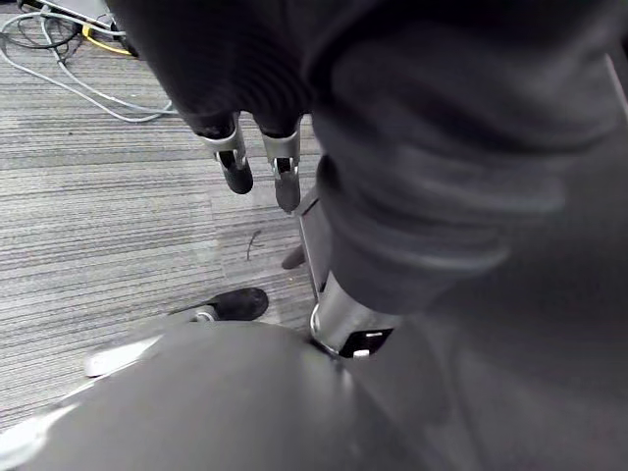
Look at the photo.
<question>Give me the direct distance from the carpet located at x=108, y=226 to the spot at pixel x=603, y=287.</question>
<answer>Close to 64.0 centimetres.</answer>
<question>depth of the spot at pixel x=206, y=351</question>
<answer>13.8 centimetres.</answer>
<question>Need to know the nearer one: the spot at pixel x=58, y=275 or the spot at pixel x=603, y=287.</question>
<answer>The spot at pixel x=603, y=287 is in front.</answer>
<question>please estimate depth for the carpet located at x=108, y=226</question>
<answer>Around 52.6 centimetres.</answer>
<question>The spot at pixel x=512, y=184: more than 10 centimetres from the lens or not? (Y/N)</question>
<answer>N.</answer>
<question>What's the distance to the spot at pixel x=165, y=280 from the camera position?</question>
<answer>Around 54.0 centimetres.</answer>
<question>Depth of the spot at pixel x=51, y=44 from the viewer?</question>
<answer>Looks like 52.5 centimetres.</answer>
